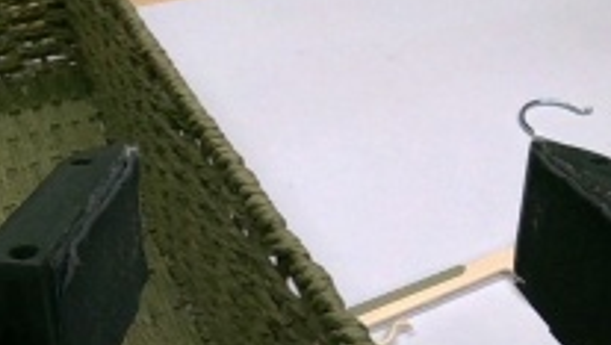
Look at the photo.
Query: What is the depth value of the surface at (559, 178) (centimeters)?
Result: about 9 centimetres
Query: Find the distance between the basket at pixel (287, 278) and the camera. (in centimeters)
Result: about 17 centimetres
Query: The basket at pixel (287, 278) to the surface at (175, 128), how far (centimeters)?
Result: about 8 centimetres
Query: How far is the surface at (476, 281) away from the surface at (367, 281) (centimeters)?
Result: about 5 centimetres
